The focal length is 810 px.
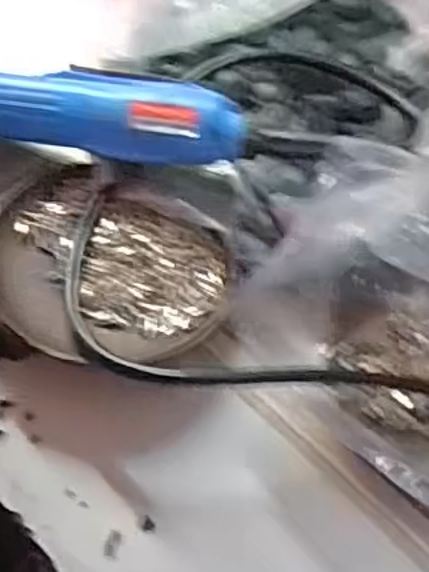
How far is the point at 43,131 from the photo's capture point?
1.287 ft

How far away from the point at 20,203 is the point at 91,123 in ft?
0.173

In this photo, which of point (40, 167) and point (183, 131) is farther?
point (40, 167)

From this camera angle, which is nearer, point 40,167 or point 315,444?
point 315,444

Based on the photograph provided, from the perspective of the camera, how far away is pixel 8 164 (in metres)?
0.412

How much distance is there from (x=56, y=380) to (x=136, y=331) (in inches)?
1.80

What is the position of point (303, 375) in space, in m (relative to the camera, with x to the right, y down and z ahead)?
(0.037, 0.038, 0.340)

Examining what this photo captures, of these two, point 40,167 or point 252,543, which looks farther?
point 40,167

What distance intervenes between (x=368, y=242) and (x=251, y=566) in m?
0.150

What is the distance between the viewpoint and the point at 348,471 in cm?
35.9

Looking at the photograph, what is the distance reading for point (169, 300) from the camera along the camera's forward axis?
37.0 cm

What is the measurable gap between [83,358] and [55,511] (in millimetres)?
67

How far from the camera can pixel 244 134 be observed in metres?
0.373

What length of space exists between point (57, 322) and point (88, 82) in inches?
4.65

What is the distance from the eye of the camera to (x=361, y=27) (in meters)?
0.474

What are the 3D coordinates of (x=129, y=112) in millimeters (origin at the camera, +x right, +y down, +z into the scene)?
(-39, -80, 373)

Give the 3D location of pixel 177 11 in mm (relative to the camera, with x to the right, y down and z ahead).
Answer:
(-20, -152, 447)

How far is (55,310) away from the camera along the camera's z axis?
0.358 m

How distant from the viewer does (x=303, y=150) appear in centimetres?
37.6

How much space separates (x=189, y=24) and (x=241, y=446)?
0.776 ft

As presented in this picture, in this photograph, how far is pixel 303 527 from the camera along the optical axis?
1.150 ft
